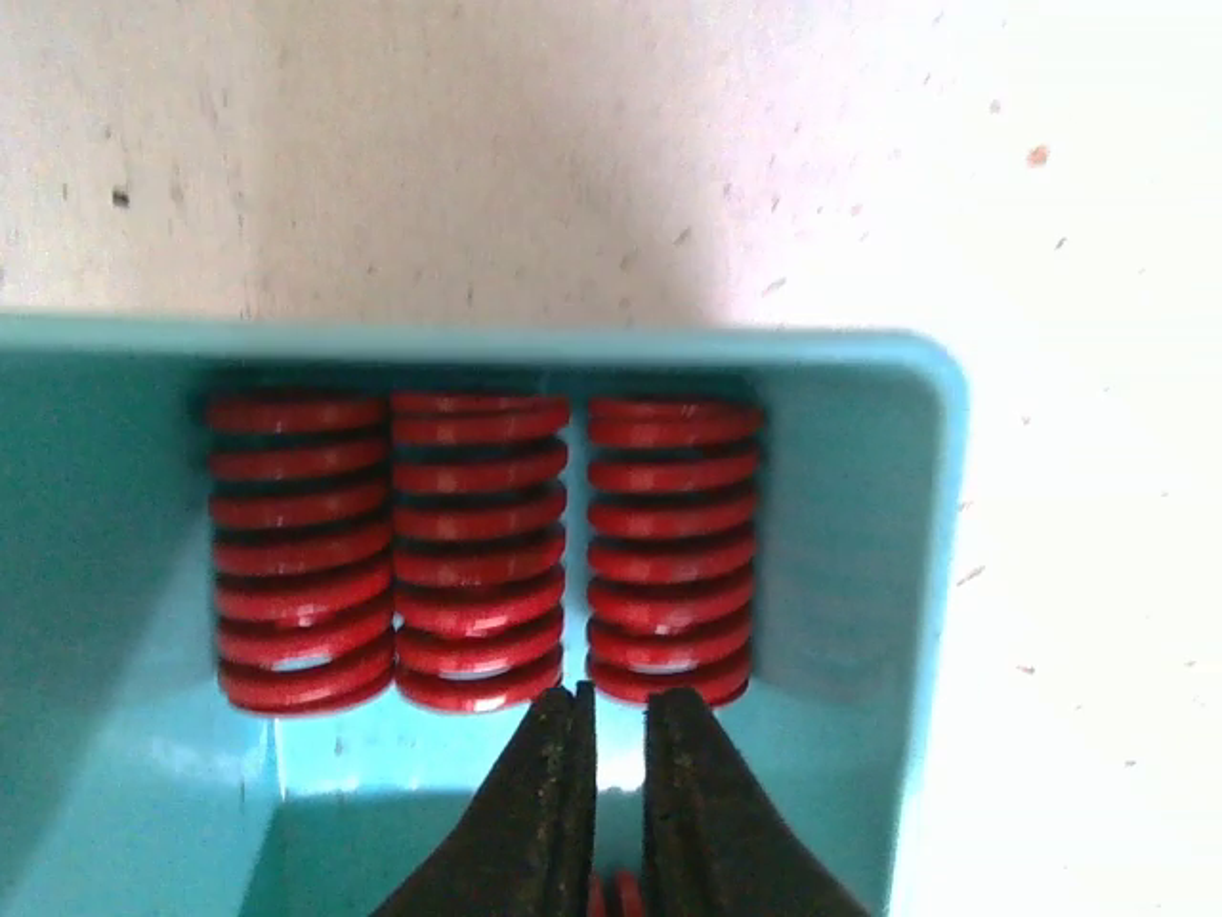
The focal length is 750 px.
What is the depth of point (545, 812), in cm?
6.2
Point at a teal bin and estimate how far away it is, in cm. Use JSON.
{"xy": [159, 801], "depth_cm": 11.3}
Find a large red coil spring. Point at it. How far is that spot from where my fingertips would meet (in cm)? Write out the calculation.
Where the fingertips would meet: pixel (628, 729), depth ≈ 9.5 cm
Large red coil spring: pixel (482, 459), depth ≈ 11.6 cm
Forward = object depth − fingertip depth = 11.6 − 9.5 = 2.1 cm
Right of the fingertips ≈ -2.3 cm
Down from the fingertips ≈ -3.5 cm
Distance = √(forward² + right² + down²) = √(2.1² + (-2.3)² + (-3.5)²) = 4.7 cm
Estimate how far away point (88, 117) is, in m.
0.129
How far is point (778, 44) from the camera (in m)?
0.133
